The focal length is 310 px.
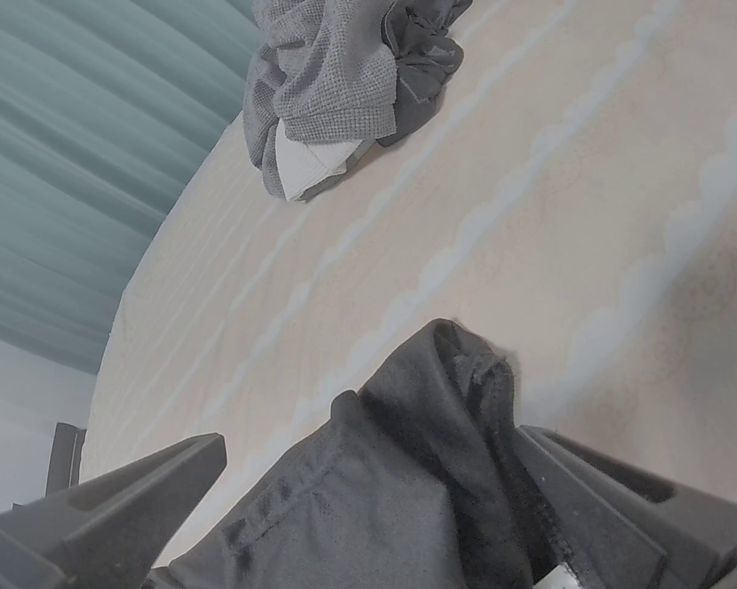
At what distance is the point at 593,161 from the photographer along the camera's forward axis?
0.374 feet

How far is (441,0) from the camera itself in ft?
0.755

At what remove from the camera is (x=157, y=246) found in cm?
96.5

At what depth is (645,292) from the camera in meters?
0.087

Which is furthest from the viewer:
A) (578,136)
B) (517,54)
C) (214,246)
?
(214,246)

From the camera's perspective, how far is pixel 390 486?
0.102m

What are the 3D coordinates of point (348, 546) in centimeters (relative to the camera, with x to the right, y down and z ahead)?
(-0.7, 9.7, 10.1)

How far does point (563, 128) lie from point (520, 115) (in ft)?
0.099

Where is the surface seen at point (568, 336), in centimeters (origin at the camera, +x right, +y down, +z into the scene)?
(7.2, 1.6, 10.1)

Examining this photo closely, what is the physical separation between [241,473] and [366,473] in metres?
0.125

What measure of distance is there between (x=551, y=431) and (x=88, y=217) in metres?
1.914

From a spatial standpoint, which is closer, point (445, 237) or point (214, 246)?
point (445, 237)

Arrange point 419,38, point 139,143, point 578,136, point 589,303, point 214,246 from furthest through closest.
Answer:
point 139,143, point 214,246, point 419,38, point 578,136, point 589,303

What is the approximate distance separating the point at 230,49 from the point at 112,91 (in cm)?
54.7

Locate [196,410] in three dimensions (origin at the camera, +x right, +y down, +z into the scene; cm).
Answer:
(-16.3, 11.2, 26.5)

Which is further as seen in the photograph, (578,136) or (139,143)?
(139,143)

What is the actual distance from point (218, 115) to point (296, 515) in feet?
4.949

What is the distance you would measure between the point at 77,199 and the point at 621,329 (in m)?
1.909

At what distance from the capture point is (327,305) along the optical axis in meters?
0.196

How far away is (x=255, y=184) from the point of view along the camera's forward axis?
0.408 m

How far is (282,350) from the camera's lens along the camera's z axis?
0.209 m

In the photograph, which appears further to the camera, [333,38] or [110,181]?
[110,181]

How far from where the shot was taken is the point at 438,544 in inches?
3.17
